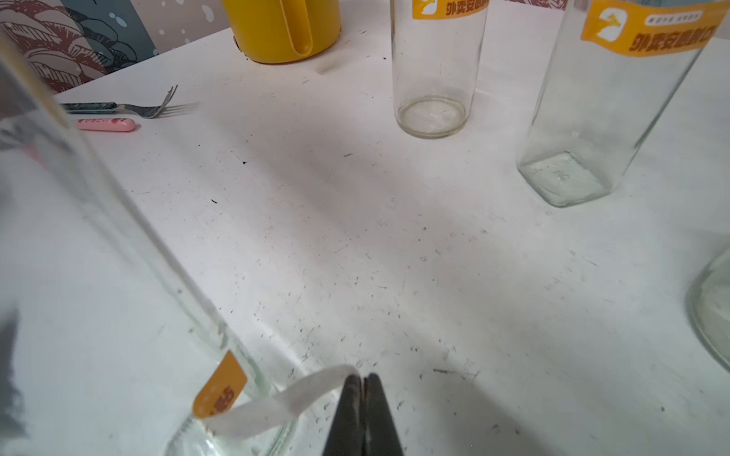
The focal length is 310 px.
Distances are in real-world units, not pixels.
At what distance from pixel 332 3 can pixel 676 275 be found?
442 millimetres

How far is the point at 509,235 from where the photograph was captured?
0.720 feet

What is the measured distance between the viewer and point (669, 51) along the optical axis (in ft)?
0.488

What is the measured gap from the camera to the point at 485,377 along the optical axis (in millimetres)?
168

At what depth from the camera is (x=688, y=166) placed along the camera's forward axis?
0.796 feet

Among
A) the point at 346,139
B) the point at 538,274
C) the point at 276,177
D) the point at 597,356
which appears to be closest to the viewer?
the point at 597,356

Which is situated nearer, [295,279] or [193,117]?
[295,279]

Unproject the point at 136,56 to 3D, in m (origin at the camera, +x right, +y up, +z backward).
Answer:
(-0.404, 0.282, -0.532)

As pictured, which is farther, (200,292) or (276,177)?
(276,177)

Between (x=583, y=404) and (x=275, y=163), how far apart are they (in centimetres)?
27.3

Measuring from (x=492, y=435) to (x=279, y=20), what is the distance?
0.427m

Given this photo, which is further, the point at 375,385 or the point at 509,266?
the point at 509,266

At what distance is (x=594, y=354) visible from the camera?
6.68 inches

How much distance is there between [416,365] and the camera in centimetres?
17.4

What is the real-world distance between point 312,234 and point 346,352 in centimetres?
8.8

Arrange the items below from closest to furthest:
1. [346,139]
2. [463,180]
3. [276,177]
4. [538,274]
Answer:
1. [538,274]
2. [463,180]
3. [276,177]
4. [346,139]

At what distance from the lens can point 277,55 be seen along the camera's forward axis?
0.408 meters

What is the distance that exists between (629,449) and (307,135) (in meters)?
0.307

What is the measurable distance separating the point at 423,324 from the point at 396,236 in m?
0.064

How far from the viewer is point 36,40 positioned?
1.457 feet

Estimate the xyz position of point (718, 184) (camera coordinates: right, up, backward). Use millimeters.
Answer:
(259, 30, -229)

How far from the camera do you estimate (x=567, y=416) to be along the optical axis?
155mm

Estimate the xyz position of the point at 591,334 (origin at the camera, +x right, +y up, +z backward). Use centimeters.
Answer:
(12.5, -5.4, -17.5)
